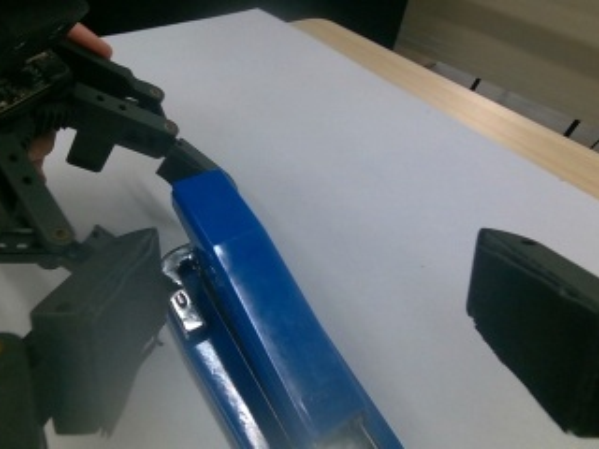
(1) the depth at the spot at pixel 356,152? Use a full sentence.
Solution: The spot at pixel 356,152 sits 29.1 cm from the camera.
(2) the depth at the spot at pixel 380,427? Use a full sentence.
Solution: The spot at pixel 380,427 sits 14.5 cm from the camera.
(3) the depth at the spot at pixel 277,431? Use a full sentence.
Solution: The spot at pixel 277,431 sits 14.3 cm from the camera.
